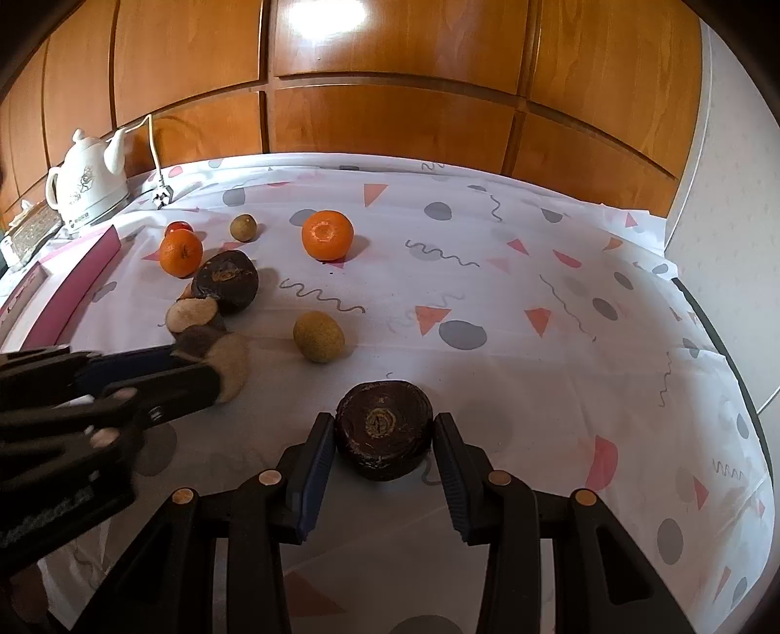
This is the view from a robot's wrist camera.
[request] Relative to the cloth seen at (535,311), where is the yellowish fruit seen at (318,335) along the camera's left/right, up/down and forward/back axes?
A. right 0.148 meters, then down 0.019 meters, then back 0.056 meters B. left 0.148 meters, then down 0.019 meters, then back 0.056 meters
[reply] B.
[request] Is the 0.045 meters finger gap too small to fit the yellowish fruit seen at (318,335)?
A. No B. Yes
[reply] A.
